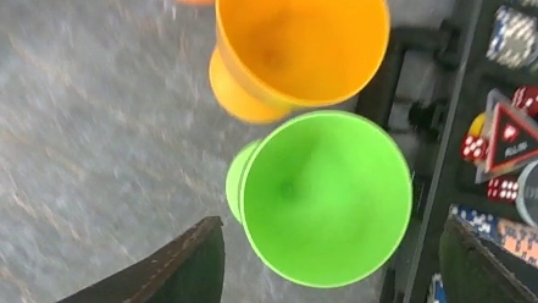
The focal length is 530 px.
> Which direction and how far sideways to align the fingertips with the green cup near (316, 180)? Reply in plain English.
That's 1.2 cm to the left.
